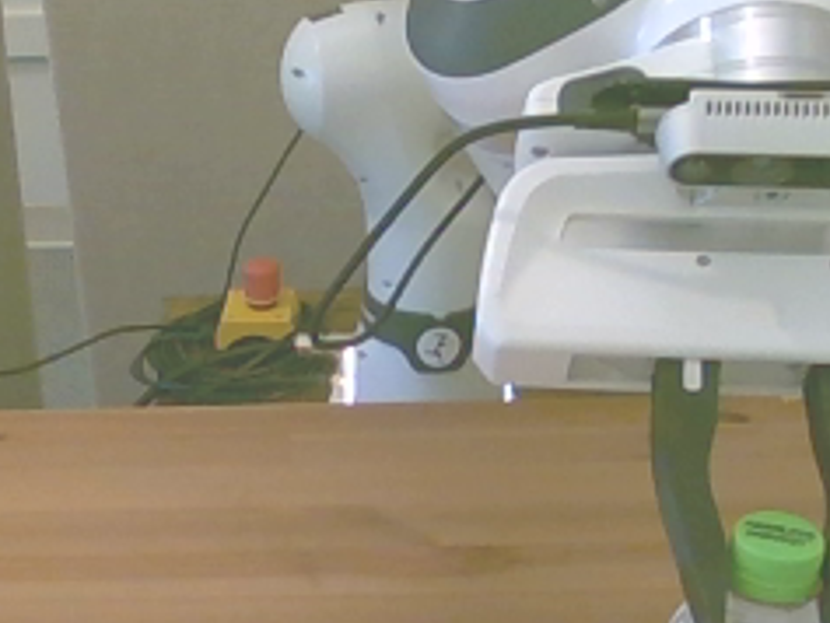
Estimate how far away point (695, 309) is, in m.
0.466
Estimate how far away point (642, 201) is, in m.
0.482
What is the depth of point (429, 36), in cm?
54.4
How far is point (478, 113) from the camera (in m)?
0.556
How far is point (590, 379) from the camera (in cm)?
49.3
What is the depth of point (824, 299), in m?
0.461
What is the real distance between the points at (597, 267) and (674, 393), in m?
0.052
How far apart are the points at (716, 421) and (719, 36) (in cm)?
13.9
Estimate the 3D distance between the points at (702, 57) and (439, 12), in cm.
10.8
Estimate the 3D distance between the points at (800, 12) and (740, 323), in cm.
11.4
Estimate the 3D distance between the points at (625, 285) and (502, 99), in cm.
11.4
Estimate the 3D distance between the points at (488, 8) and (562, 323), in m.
0.139
